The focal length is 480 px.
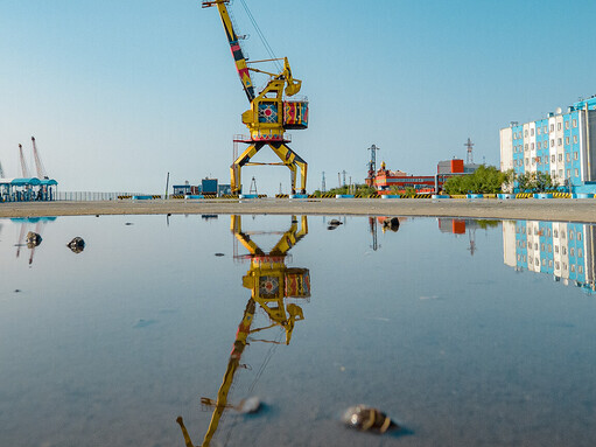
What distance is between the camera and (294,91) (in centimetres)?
5825

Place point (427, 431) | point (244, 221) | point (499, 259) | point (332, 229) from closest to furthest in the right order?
1. point (427, 431)
2. point (499, 259)
3. point (332, 229)
4. point (244, 221)

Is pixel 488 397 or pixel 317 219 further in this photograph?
pixel 317 219

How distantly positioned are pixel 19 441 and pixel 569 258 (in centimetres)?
843

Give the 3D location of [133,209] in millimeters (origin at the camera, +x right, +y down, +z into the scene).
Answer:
(-11367, -984, 32592)

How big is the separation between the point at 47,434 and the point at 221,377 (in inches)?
39.2

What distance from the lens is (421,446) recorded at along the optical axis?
82.4 inches

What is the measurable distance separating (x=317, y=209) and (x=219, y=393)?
88.9 ft

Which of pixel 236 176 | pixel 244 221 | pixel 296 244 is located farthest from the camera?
pixel 236 176

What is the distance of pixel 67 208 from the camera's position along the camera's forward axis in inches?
1444

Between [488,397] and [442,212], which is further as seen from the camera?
[442,212]

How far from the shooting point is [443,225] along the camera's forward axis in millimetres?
16236

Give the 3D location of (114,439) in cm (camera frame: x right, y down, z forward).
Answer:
(-81, 95, 213)

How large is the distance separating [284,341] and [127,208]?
110ft

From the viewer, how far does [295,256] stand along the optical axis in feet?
28.1

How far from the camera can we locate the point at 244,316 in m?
4.33

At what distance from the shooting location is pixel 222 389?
2.74 m

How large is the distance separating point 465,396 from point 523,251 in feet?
24.5

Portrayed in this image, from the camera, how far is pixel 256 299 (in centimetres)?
505

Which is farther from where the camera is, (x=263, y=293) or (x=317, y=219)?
(x=317, y=219)

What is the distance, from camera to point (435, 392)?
2.65m

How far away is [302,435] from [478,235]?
1162cm

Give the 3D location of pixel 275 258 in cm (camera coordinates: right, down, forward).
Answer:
(-39, 59, 822)
